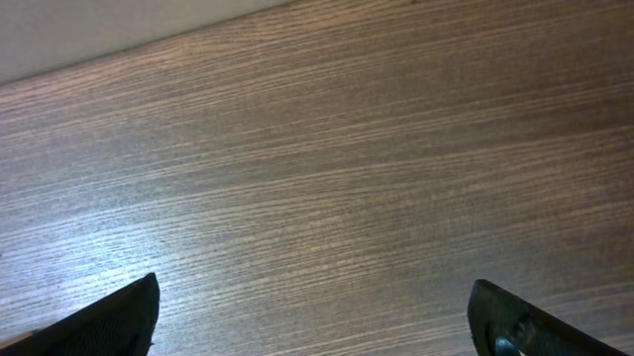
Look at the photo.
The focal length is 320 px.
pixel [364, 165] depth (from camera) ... 7.9 inches
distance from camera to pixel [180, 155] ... 8.1 inches
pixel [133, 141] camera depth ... 8.2 inches
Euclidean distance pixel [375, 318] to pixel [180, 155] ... 6.2 inches
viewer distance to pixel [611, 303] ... 7.3 inches
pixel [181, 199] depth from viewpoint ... 8.0 inches
